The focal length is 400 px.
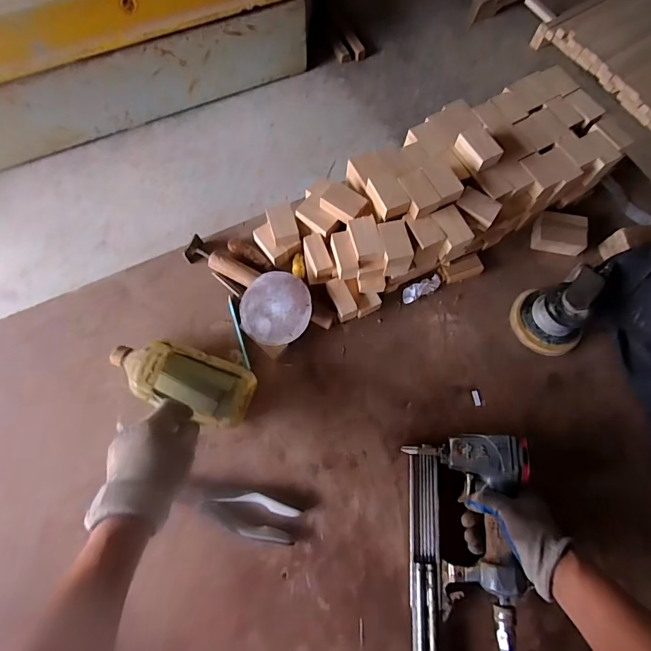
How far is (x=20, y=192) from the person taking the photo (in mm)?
1549

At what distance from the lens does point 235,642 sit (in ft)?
1.771

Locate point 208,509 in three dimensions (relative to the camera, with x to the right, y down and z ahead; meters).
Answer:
(-0.162, 0.255, 0.570)

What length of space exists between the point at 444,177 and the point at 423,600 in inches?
23.03

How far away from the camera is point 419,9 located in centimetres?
184.3

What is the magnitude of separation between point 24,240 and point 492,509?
174.5 cm

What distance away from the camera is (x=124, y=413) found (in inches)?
24.07

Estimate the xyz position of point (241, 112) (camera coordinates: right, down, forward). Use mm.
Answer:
(-349, -888, 1662)

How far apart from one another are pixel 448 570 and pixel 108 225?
1584mm

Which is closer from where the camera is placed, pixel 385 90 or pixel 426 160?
pixel 426 160

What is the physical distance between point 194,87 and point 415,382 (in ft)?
5.128

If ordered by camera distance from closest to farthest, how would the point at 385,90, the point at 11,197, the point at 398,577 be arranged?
the point at 398,577
the point at 11,197
the point at 385,90

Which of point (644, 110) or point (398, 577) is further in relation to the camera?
point (644, 110)

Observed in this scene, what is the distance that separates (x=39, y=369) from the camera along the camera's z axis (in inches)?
24.84

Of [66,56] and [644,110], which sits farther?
[644,110]

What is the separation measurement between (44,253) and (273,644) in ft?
5.036

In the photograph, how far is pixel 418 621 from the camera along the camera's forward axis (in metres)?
0.529

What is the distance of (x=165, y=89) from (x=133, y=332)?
1.338 m

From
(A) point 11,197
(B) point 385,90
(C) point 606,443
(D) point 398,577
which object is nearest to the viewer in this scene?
(D) point 398,577

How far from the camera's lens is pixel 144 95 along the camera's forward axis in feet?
5.090

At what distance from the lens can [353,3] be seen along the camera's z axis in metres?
1.777

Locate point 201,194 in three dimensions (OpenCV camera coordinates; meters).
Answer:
(-0.503, -0.535, 1.633)

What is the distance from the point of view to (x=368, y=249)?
1.975ft
